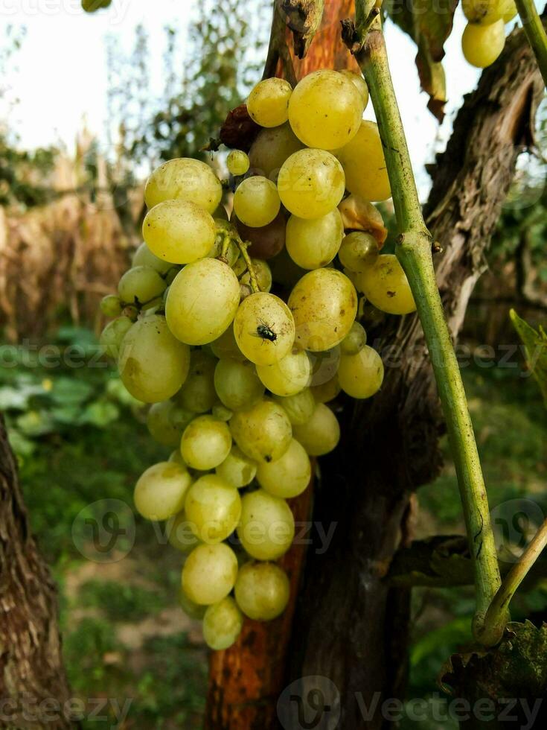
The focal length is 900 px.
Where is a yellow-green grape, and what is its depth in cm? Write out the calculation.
Location: (202, 302)
Opposite edges: (184, 341), (220, 261)
Size in pixels = sqrt((220 - 184)**2 + (341 - 261)**2) = 88 px
Real size ~ 2.4 cm
Depth = focal length * real size / size in pixels = 900 * 2.4 / 88 = 24.5 cm
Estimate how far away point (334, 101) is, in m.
0.240
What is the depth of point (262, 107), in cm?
25.5
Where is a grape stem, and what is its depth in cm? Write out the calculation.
Location: (432, 317)
Opposite edges: (360, 0), (498, 639)
Size in pixels = sqrt((498 - 360)**2 + (639 - 0)**2) = 654 px
Real size ~ 16.2 cm
Depth = focal length * real size / size in pixels = 900 * 16.2 / 654 = 22.3 cm
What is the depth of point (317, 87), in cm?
24.2
